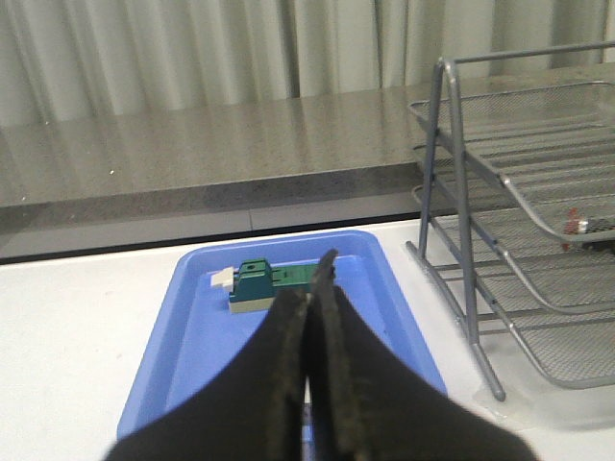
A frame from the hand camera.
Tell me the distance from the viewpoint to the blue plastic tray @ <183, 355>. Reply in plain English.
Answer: 0.486m.
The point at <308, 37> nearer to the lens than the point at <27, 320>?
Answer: No
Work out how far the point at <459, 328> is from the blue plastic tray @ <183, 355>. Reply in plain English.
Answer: Looks like 0.288m.
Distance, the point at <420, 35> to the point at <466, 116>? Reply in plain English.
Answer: 0.659m
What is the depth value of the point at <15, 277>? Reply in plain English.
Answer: 0.678m, roughly.
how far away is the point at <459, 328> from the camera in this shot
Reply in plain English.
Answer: I'd say 0.494m.
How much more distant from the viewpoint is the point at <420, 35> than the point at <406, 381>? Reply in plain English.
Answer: 1.108m behind.
